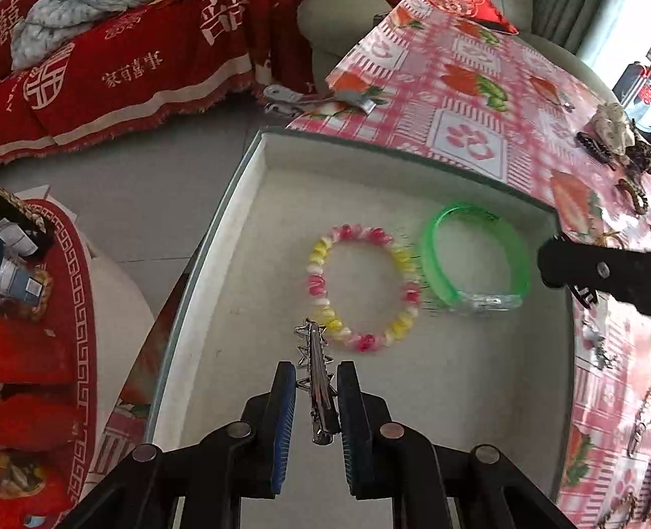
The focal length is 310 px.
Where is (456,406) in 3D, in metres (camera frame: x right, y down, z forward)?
(0.072, 0.075, 0.145)

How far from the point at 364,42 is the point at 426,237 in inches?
10.21

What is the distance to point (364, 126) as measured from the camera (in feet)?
0.791

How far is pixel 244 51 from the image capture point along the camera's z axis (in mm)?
700

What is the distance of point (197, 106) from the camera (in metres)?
0.844

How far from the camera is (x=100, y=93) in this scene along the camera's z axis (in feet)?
2.314

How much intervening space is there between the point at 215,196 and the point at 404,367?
0.821m

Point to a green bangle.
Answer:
(475, 258)

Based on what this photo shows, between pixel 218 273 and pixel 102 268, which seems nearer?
pixel 218 273

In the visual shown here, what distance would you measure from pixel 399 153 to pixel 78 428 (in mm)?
481

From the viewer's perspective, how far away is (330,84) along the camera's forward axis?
0.839ft

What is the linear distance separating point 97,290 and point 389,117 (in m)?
0.462

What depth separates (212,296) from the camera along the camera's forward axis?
15.7 centimetres

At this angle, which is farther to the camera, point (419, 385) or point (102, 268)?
point (102, 268)

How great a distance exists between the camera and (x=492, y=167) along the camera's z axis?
0.753 ft

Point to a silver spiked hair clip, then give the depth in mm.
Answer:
(318,380), 122 mm

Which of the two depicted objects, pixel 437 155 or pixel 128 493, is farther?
pixel 437 155

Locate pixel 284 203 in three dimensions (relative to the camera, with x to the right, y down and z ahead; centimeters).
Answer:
(-2.6, -3.9, 19.2)

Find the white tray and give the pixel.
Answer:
[233, 228]

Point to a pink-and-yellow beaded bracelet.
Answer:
(362,289)

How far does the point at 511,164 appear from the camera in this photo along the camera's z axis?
23.5 cm
